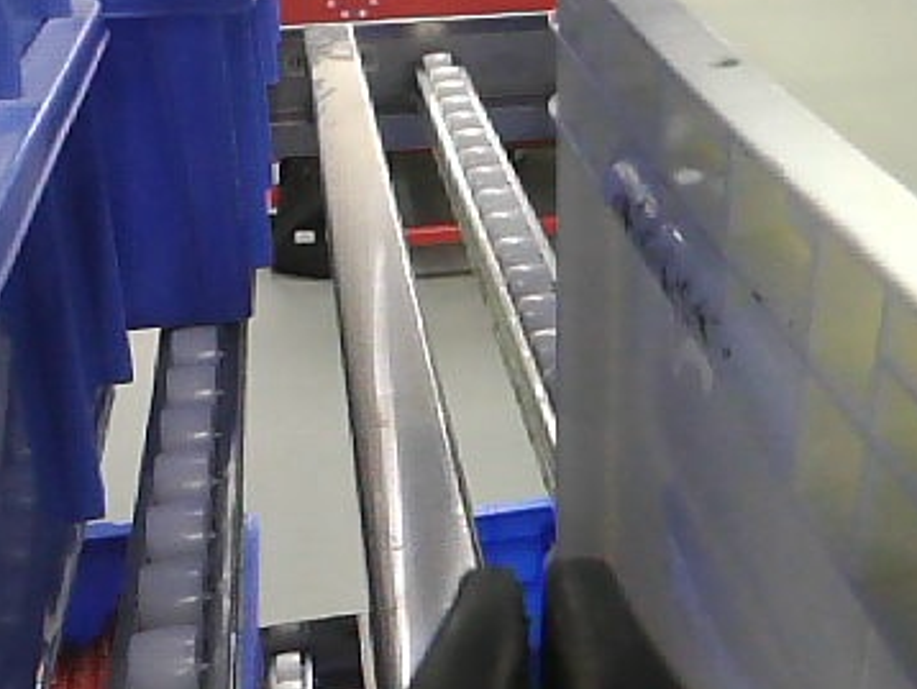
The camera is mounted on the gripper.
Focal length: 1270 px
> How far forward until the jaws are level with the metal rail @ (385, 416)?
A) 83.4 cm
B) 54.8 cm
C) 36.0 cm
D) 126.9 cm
C)
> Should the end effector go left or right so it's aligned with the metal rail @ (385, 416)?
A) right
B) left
B)
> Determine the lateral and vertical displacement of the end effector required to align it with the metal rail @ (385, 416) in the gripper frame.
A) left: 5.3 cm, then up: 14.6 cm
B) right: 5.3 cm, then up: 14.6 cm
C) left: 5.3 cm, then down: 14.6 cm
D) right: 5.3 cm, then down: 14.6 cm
C)
